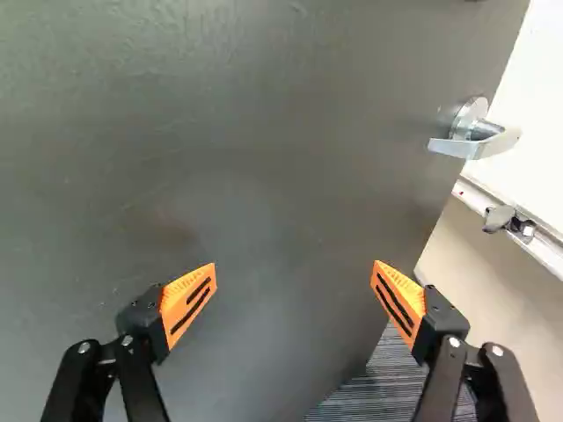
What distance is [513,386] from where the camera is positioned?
8.1cm

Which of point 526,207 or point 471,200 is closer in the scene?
point 526,207

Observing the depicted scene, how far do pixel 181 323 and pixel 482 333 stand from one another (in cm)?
125.1

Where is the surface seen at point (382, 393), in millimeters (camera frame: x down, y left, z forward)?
(706, -378, 833)

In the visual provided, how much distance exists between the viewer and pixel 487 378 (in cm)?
9.7

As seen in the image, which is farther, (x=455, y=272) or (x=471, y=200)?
(x=455, y=272)

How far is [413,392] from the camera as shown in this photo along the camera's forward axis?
833 millimetres

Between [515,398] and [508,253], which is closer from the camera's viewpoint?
[515,398]

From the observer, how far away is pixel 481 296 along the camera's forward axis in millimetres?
904

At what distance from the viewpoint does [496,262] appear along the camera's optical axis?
33.37 inches

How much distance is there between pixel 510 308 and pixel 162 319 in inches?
46.22

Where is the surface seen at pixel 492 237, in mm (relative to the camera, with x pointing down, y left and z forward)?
(76, -865, 875)

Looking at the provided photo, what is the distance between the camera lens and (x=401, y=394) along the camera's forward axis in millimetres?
831

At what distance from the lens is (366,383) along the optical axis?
2.828ft

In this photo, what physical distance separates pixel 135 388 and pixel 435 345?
0.462 feet

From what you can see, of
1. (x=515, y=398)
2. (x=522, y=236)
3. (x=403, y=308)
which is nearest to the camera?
(x=515, y=398)

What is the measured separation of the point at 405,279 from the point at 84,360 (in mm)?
189

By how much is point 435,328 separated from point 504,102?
0.942m

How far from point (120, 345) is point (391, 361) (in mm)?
1145

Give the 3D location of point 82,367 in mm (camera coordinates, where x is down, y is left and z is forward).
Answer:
(66, 93, 90)

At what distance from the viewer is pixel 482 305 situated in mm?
894

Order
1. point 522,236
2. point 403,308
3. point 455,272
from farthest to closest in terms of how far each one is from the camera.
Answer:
point 455,272
point 522,236
point 403,308

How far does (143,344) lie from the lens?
0.104 metres
